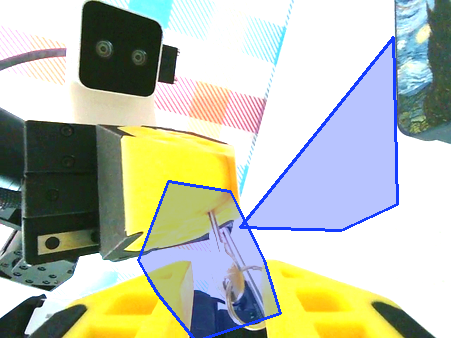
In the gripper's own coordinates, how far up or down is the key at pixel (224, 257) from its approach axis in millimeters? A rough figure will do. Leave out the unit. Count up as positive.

+3

